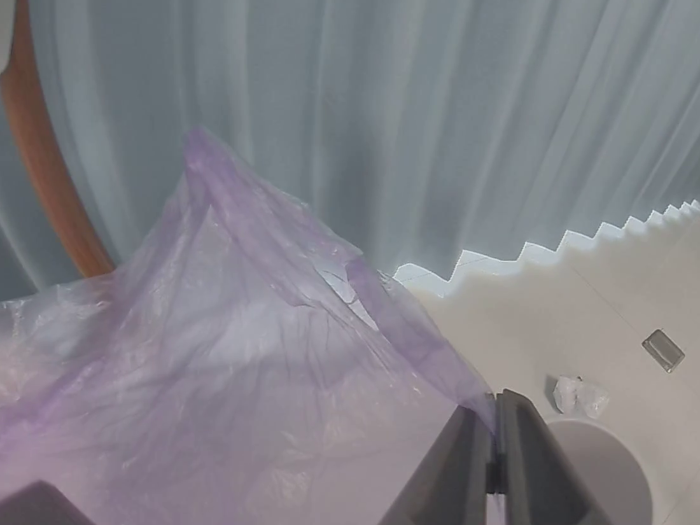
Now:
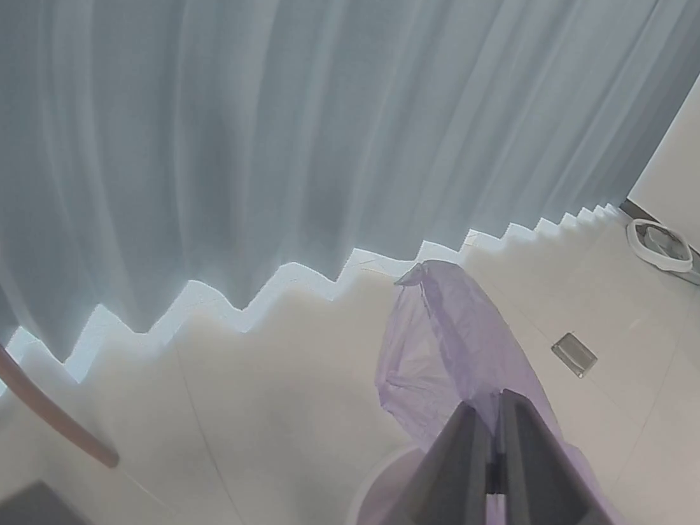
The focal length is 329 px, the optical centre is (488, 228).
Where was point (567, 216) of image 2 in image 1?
[654, 214]
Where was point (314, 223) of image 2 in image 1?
[432, 229]
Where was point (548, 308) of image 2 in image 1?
[638, 306]
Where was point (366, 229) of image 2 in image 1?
[475, 233]
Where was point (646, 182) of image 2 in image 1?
out of view
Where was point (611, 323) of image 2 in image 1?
[698, 321]
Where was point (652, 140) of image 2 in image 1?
out of view
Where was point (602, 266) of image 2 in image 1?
[689, 265]
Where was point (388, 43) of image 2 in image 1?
[502, 71]
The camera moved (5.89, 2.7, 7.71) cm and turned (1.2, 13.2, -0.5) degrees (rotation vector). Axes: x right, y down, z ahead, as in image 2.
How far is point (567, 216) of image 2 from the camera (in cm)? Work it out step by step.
Same point in image 1: (654, 214)
Lens distortion: too large to triangulate
Depth by eye: about 166.7 cm
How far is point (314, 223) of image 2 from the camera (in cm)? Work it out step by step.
Same point in image 1: (432, 229)
Lens distortion: too large to triangulate
Depth by eye: about 63.9 cm
